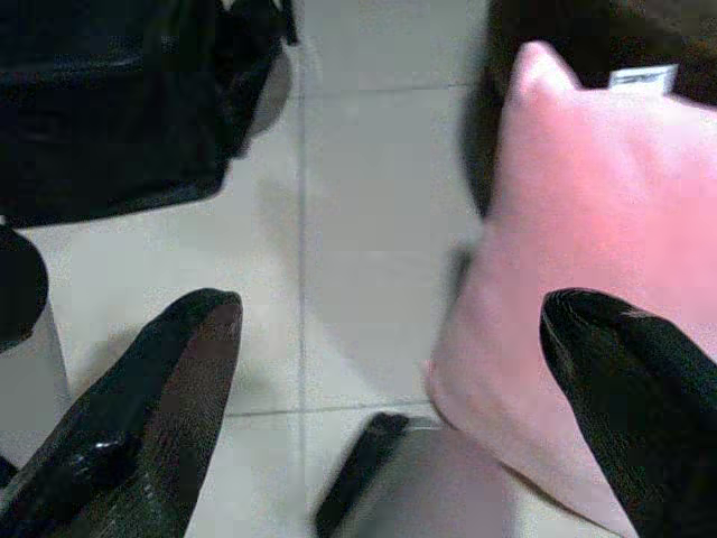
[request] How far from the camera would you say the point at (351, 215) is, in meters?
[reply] 0.664
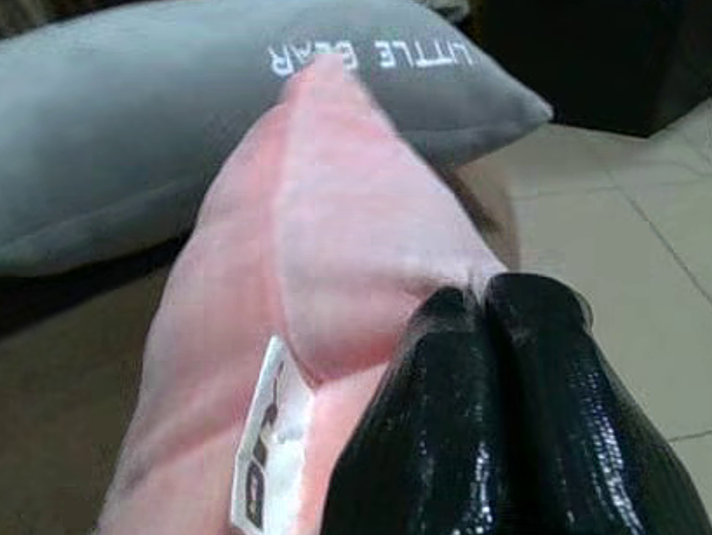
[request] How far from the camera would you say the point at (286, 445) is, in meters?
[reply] 0.116
